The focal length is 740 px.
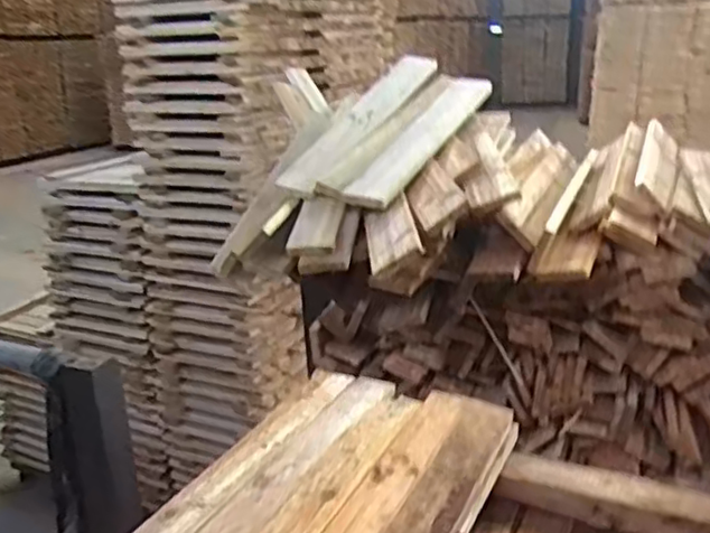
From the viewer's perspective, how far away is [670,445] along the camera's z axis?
126.7 centimetres

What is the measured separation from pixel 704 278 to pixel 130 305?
209.2 cm

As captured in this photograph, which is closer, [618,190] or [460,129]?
[618,190]

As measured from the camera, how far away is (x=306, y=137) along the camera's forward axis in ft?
5.050

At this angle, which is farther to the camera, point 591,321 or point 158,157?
point 158,157

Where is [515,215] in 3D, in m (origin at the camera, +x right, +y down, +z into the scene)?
(0.235, -0.074, 1.086)

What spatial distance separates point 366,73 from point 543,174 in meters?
1.690

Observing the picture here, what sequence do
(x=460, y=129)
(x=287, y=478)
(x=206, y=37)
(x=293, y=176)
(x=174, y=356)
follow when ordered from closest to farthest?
(x=287, y=478)
(x=293, y=176)
(x=460, y=129)
(x=206, y=37)
(x=174, y=356)

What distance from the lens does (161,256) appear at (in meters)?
2.555

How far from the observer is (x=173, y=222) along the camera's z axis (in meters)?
2.499

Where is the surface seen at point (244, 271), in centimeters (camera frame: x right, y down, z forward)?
(-17.4, 0.8, 117.1)

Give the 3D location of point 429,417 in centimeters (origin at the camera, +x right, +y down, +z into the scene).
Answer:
(6.8, 13.8, 68.0)

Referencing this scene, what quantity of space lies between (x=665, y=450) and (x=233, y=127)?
58.84 inches

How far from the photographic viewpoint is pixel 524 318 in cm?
126.7

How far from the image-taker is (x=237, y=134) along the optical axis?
88.70 inches

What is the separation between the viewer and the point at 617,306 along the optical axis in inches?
46.69

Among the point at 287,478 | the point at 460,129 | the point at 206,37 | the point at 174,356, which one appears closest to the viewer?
the point at 287,478

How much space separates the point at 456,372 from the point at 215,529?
0.895m

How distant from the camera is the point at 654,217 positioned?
1.121m

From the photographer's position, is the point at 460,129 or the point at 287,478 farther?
the point at 460,129

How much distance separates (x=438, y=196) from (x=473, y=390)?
462 mm

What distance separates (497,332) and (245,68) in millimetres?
1246

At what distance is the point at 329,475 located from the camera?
1.948ft
